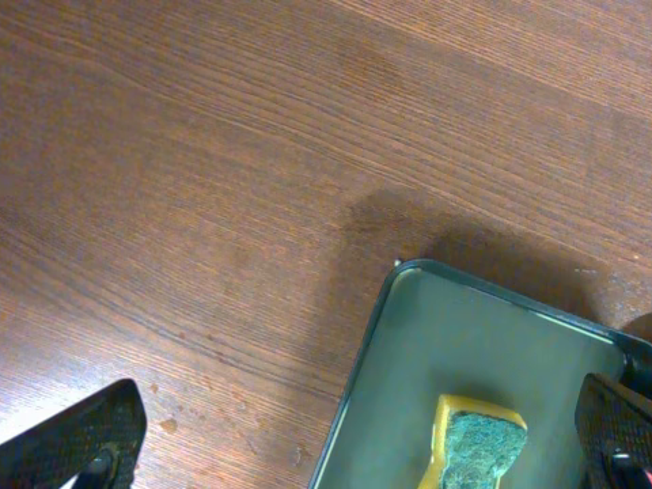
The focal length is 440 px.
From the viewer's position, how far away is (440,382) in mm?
303

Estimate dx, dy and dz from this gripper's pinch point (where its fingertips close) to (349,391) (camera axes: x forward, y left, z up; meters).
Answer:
(0.208, -0.009, -0.067)

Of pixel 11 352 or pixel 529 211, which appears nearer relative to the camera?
pixel 529 211

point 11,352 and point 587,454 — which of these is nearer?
point 587,454

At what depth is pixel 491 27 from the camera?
308 mm

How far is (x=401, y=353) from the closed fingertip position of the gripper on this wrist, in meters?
0.22

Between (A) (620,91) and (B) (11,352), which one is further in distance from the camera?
(B) (11,352)

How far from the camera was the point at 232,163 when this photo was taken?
1.064 feet

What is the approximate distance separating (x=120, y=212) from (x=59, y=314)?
86 millimetres

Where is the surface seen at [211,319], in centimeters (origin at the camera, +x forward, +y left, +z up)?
(32.4, 8.1, -5.4)

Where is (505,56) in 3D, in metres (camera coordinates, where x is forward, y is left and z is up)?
(0.307, -0.130, 0.136)

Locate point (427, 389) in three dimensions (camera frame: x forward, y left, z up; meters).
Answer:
(0.304, -0.071, -0.102)

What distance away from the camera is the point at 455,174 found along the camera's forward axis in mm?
309

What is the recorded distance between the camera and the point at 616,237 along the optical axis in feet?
0.97

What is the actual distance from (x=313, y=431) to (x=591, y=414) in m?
0.26

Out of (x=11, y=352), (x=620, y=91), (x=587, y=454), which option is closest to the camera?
(x=587, y=454)

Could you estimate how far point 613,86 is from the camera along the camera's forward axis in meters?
0.30

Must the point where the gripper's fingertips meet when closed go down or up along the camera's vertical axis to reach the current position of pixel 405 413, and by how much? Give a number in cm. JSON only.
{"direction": "down", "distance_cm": 8.5}

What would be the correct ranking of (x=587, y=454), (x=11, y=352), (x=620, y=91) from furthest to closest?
(x=11, y=352), (x=620, y=91), (x=587, y=454)

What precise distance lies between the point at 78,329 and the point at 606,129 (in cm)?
40.8

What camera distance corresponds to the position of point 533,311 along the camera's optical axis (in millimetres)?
297

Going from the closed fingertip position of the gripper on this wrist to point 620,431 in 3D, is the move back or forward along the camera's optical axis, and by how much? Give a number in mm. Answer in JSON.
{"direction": "back", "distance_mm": 19}

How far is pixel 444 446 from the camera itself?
27.6 cm

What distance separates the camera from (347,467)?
1.008 feet

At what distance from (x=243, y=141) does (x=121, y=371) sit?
0.19 meters

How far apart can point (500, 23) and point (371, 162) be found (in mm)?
138
